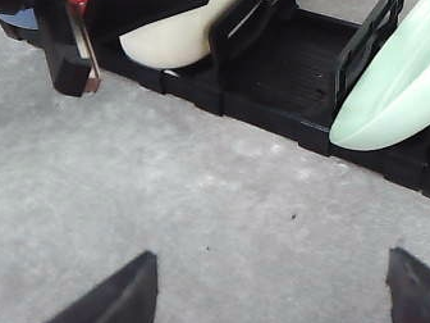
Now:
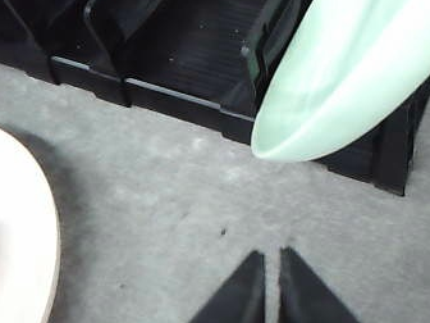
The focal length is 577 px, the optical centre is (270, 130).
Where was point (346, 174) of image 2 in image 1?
[399, 183]
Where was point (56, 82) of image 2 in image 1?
[163, 92]
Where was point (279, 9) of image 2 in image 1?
[360, 44]
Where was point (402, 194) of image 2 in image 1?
out of view
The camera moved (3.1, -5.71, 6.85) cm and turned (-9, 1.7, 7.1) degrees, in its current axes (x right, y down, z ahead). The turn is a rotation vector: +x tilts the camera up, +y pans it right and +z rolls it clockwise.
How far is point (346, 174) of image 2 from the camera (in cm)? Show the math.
In image 1: (399, 183)
Lens distortion: small
Corrected for the turn = (399, 183) rotated by (9, -1.7, -7.1) degrees = (381, 77)
Shift in y = 77 − 174 = -97 px
Pixels from centre = 77 − 130 = -53 px
Depth = (focal length × move down − pixels from centre × move ahead) ÷ shift = (577 × (-5.71) − (-53) × 6.85) ÷ (-97) = (-3294.67 − (-363.05)) ÷ (-97) = -2931.62 ÷ (-97) = 30.2 cm
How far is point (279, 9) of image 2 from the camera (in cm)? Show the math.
In image 1: (360, 44)
Lens distortion: small
Corrected for the turn = (360, 44) rotated by (9, -1.7, -7.1) degrees = (328, -61)
Shift in y = -61 − 9 = -70 px
Pixels from centre = -61 − 130 = -191 px
Depth = (focal length × move down − pixels from centre × move ahead) ÷ shift = (577 × (-5.71) − (-191) × 6.85) ÷ (-70) = (-3294.67 − (-1308.35)) ÷ (-70) = -1986.32 ÷ (-70) = 28.4 cm
